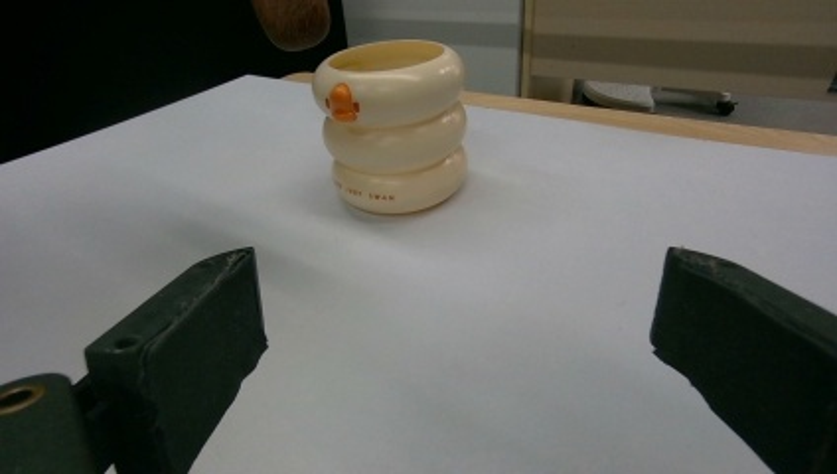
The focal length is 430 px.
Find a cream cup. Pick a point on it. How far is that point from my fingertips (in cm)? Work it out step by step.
Where the fingertips would meet: at (451, 261), depth ~ 11.2 cm
Cream cup: at (387, 83), depth ~ 25.0 cm
Ahead = object depth - fingertip depth = 25.0 - 11.2 = 13.8 cm
Right of the fingertips ~ -2.6 cm
Down from the fingertips ~ -9.5 cm
Total distance = sqrt(ahead**2 + right**2 + down**2) = sqrt(13.8**2 + (-2.6)**2 + (-9.5)**2) = 17.0 cm
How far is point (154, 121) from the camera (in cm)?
51.8
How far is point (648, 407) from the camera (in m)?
0.176
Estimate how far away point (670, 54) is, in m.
1.226
